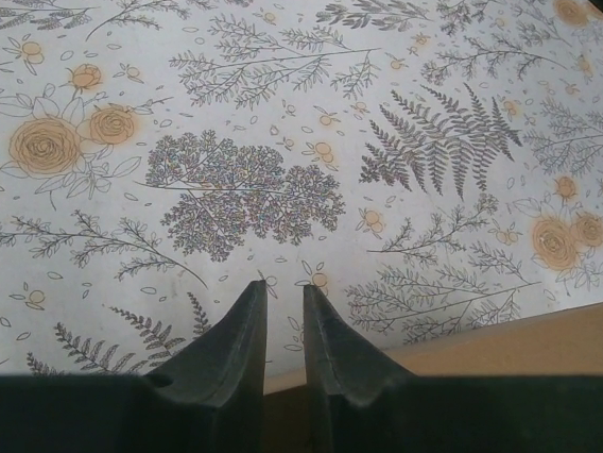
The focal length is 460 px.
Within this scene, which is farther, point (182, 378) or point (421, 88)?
point (421, 88)

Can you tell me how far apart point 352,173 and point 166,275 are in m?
0.147

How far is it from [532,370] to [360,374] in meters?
0.094

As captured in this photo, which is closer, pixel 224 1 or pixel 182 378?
pixel 182 378

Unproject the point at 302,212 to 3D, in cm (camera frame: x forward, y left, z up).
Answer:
(30.5, 0.0, 0.9)

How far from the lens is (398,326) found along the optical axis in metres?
0.296

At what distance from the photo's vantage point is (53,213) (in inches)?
10.29

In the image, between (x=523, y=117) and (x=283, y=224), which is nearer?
(x=283, y=224)

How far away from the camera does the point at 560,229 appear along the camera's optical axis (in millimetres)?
363

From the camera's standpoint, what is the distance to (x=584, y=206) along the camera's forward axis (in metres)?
0.379

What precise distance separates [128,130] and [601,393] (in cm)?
30.0

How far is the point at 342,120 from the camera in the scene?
341mm

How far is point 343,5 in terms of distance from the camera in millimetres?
383

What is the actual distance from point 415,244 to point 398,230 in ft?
0.051

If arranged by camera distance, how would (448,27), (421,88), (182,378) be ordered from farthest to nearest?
(448,27)
(421,88)
(182,378)

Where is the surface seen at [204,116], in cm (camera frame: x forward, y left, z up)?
(31.1, 6.6, 7.4)

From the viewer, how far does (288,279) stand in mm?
287

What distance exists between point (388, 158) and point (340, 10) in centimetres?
13.8

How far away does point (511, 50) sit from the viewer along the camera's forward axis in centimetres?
42.1

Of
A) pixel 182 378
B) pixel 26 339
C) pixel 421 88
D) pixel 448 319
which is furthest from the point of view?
pixel 421 88

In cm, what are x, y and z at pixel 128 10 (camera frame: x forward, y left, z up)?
(32.4, 12.3, 15.3)

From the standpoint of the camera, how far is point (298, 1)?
1.216ft

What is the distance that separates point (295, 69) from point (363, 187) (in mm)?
104
